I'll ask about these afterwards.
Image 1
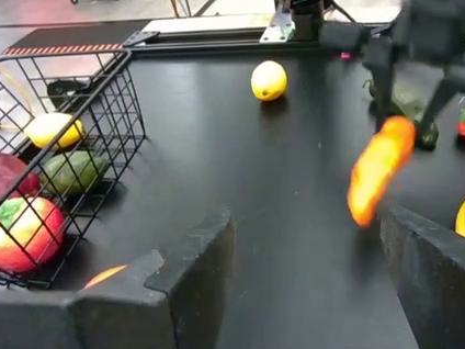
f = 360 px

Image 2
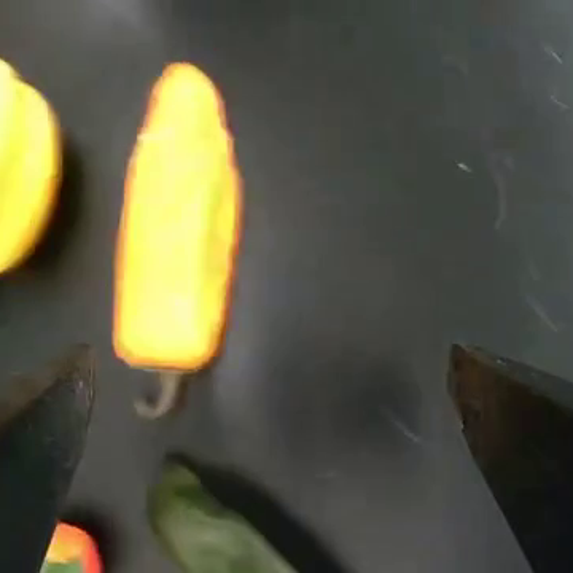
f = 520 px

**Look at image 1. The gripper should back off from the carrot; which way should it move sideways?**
Left.

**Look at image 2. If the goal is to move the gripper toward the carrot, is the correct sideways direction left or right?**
Left.

